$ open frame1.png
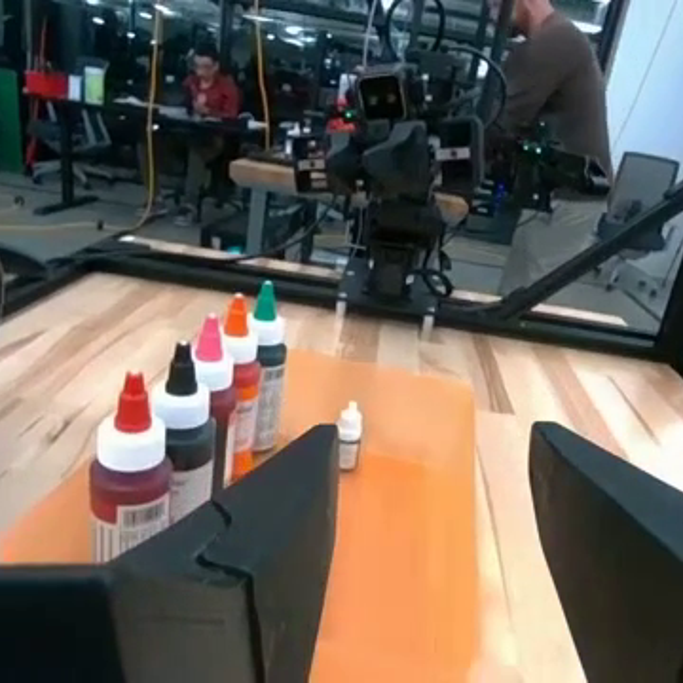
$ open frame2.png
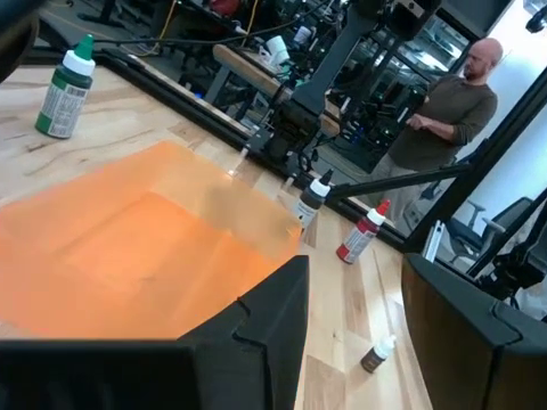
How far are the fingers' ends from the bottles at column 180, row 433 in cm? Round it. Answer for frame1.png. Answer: 22 cm
